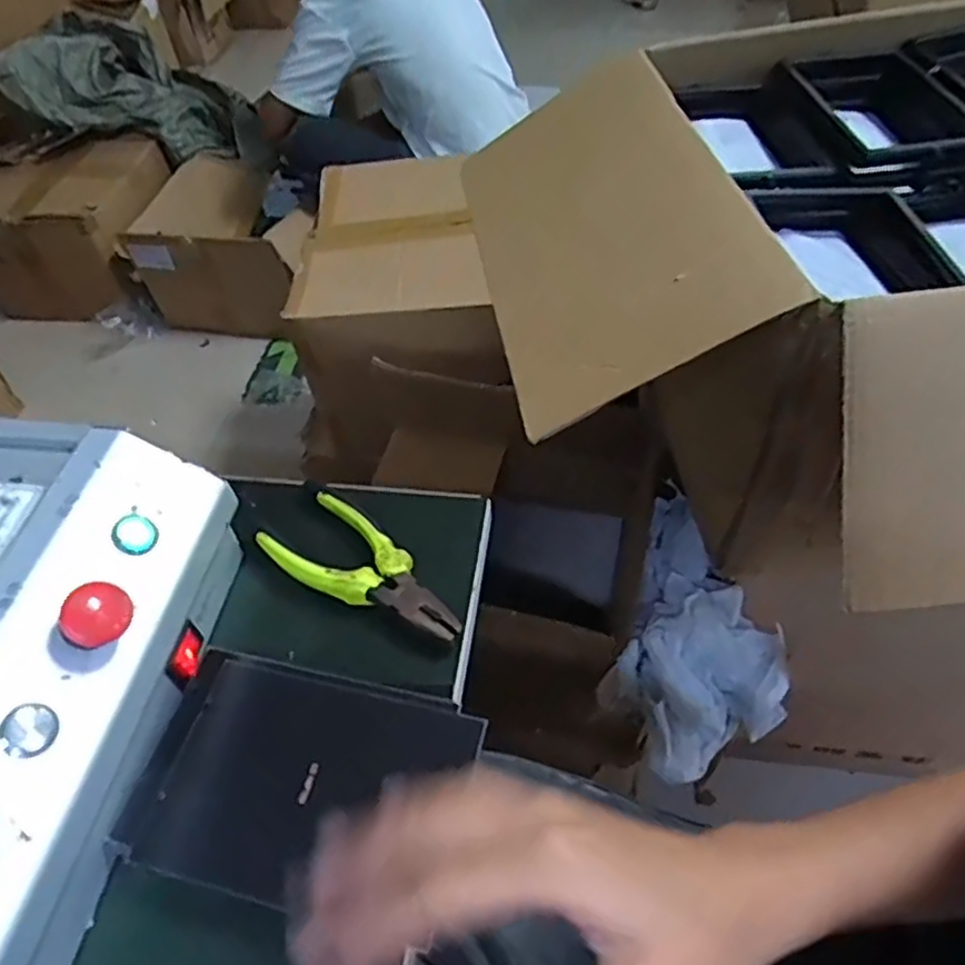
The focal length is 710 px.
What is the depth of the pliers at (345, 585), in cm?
43.1
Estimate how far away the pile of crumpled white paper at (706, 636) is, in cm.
63.7
